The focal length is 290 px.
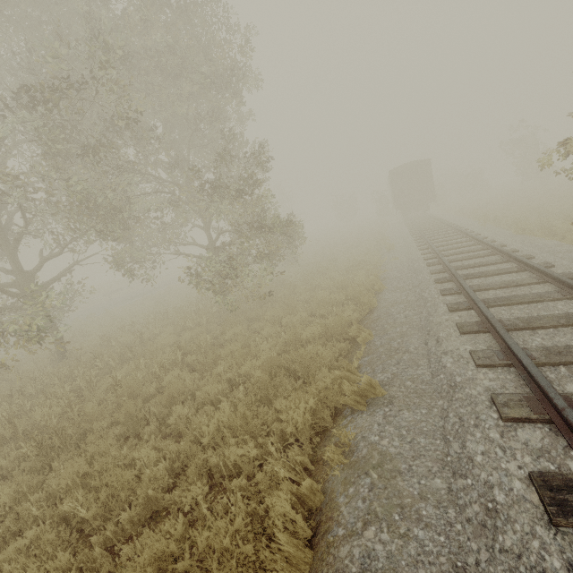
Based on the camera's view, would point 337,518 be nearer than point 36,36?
Yes

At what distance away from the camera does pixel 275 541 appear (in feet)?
9.16

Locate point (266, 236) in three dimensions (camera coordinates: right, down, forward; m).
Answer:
(-0.72, -1.77, 10.20)

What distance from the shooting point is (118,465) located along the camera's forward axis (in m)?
4.47

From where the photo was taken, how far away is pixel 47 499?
4.39 m

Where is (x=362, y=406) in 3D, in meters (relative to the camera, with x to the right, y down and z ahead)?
(1.06, 1.67, 4.00)

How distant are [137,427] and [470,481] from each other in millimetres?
5604

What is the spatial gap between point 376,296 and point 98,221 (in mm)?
9271

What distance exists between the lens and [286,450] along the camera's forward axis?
12.8 feet

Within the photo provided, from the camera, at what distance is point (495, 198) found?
27062 millimetres

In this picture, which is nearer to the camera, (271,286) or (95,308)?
(271,286)

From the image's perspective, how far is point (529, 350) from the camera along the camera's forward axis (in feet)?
12.7

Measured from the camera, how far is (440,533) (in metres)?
2.29

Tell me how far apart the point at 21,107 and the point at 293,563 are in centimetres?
1173

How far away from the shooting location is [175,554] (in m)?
2.74

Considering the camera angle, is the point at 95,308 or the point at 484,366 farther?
the point at 95,308

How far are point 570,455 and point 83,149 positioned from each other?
35.0 feet

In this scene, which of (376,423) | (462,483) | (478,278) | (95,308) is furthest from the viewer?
(95,308)

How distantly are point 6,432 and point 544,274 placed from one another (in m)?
11.9

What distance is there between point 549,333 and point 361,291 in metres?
4.69

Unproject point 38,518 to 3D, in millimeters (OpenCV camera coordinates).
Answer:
(-3462, 3237, 3992)

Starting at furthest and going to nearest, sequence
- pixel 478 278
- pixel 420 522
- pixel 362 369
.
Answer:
1. pixel 478 278
2. pixel 362 369
3. pixel 420 522

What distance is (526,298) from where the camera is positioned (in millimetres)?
5375
